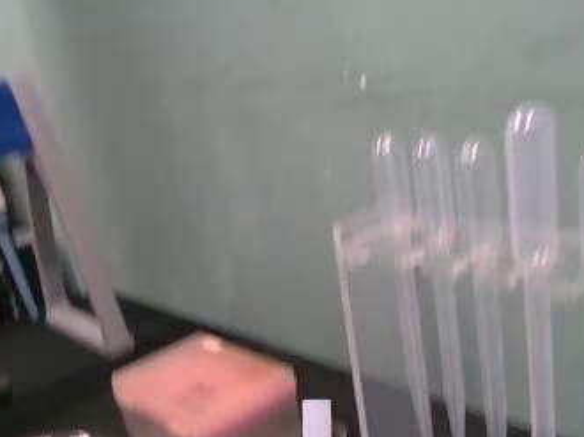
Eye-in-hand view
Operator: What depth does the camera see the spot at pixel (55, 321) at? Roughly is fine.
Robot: About 0.76m.
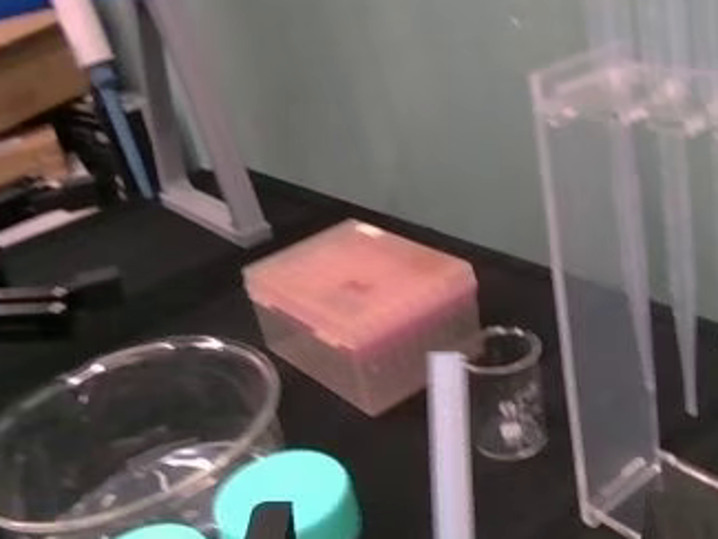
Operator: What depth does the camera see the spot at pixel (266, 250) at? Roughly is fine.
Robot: About 0.67m.
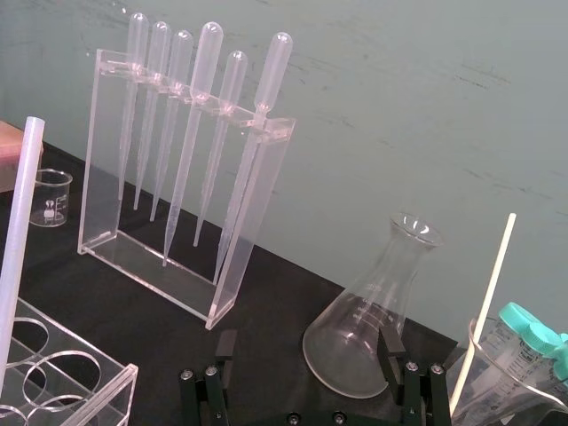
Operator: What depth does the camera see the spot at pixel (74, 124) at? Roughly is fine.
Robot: About 0.85m.
